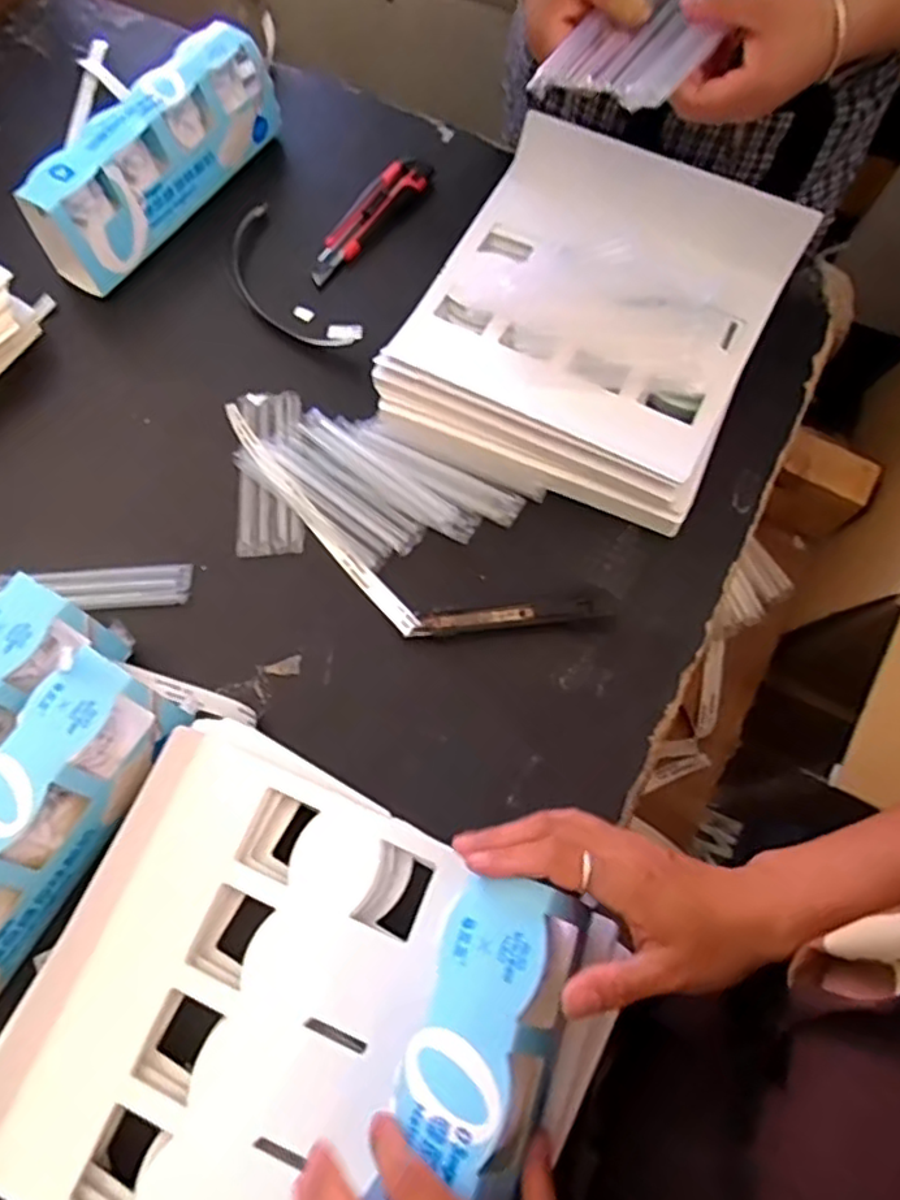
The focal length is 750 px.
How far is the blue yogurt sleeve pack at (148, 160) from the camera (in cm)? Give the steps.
Edges: (44, 254), (262, 53)
Physical size across the view ≈ 28.2 cm
Size in pixels = √((262 − 44)² + (254 − 53)²) = 297 px
Distance = focal length × physical size ÷ size in pixels = 750 × 28.2 ÷ 297 = 71.2 cm
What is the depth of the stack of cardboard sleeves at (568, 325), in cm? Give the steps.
Edges: (659, 154), (508, 487)
Physical size across the view ≈ 31.8 cm
Size in pixels = √((659 − 508)² + (487 − 154)²) = 366 px
Distance = focal length × physical size ÷ size in pixels = 750 × 31.8 ÷ 366 = 65.2 cm
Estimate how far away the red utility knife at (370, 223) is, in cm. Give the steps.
Edges: (311, 279), (430, 167)
Physical size across the view ≈ 16.3 cm
Size in pixels = √((430 − 311)² + (279 − 167)²) = 163 px
Distance = focal length × physical size ÷ size in pixels = 750 × 16.3 ÷ 163 = 75.0 cm
